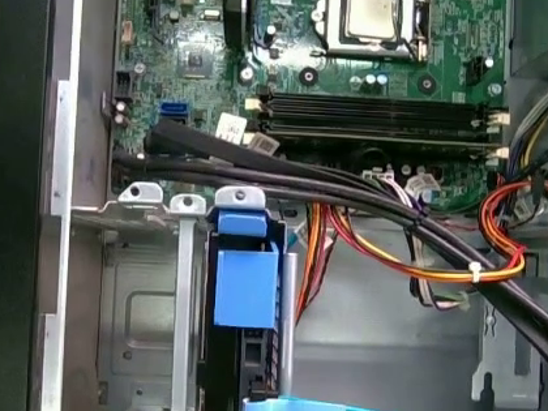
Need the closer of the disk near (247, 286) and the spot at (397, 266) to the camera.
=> disk near (247, 286)
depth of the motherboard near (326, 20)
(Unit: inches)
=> 13.1
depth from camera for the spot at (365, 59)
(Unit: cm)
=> 33.5
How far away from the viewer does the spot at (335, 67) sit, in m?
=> 0.333
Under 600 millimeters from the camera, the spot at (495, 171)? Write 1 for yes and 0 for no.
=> 1
